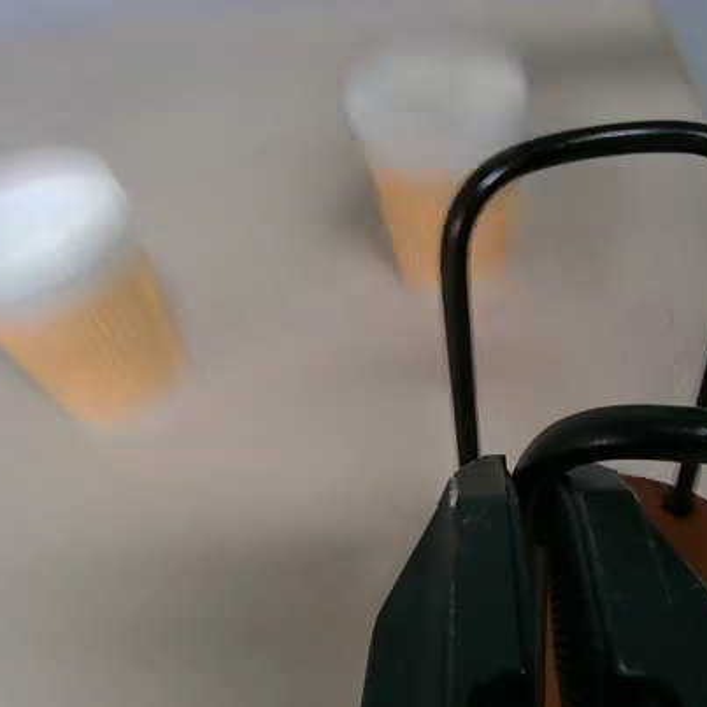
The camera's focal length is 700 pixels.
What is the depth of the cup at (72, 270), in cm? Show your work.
Real span ≈ 6.8 cm
Edges: (2, 348), (128, 209)
Apparent span = √((128 − 2)² + (348 − 209)²) = 188 px
Depth = focal length × real span ÷ apparent span = 700 × 6.8 ÷ 188 = 25.3 cm
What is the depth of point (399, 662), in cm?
6.4
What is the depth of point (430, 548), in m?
0.07
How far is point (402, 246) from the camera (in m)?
0.31
